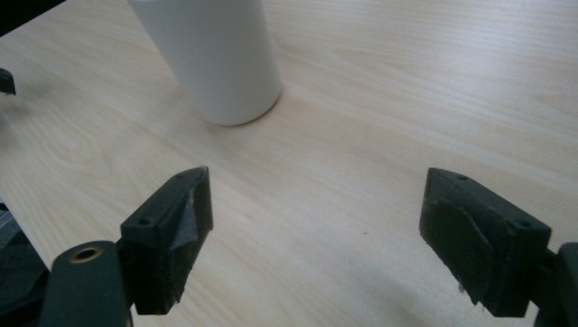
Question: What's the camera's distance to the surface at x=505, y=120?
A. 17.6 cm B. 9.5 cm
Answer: A.

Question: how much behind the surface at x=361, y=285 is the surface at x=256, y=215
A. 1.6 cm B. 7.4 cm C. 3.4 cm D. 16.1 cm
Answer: C.

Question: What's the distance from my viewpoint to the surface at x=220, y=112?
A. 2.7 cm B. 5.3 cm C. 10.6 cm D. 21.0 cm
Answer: D.

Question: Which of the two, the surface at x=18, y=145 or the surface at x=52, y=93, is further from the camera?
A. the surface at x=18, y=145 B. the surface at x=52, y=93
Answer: B.

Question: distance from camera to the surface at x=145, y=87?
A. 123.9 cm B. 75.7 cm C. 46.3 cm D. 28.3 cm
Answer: D.

